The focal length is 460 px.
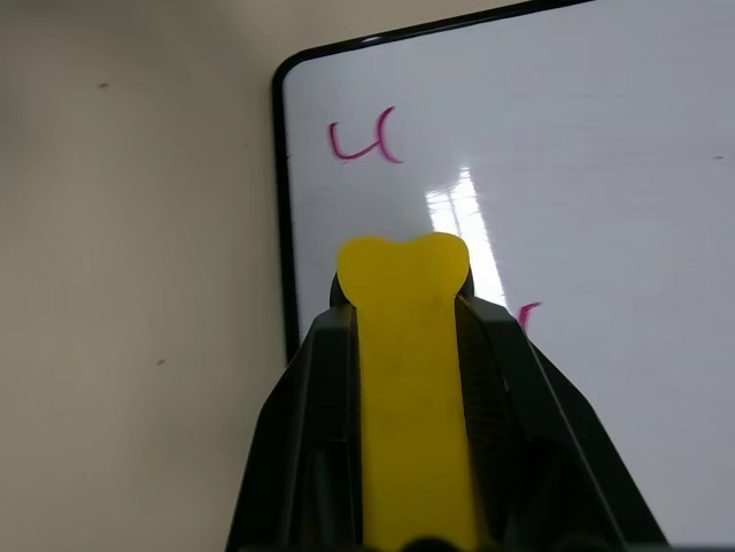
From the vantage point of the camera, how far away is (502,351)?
0.228ft

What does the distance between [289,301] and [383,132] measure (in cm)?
6.6

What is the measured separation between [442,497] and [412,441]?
0.035 feet

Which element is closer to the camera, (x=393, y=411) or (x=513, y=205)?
(x=393, y=411)

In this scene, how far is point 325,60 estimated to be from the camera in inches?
6.59

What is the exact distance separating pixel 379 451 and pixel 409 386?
0.043 feet

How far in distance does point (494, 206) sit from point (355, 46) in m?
0.080

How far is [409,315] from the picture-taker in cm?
9.1

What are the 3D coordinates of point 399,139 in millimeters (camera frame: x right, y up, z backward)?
(13, 47, -156)

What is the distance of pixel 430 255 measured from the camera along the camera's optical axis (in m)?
0.099

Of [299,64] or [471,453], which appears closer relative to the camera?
[471,453]

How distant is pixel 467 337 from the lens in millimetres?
81

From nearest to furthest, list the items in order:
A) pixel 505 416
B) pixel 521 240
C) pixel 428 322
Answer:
pixel 505 416 → pixel 428 322 → pixel 521 240

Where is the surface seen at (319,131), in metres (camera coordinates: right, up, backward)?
(-0.015, 0.051, -0.161)

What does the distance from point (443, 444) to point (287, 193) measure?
4.04 inches

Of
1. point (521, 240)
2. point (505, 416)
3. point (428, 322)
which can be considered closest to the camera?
point (505, 416)

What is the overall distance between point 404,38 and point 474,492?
0.500 feet

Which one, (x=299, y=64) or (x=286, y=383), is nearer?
(x=286, y=383)

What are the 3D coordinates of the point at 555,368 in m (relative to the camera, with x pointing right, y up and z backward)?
(0.031, -0.015, -0.073)

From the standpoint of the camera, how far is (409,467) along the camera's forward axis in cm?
8.1

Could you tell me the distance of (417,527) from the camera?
73mm

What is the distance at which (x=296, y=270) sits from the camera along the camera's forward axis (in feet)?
0.489

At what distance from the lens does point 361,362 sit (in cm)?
8.5
